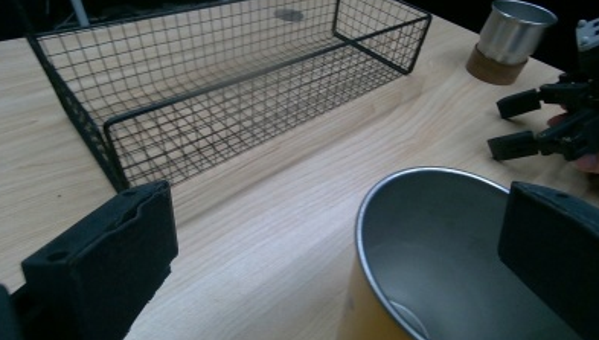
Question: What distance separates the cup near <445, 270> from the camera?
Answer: I'd estimate 7.1 in.

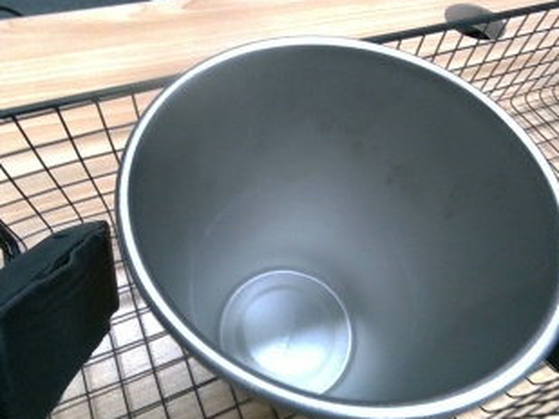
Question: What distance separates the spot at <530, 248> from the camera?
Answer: I'd estimate 3.2 in.

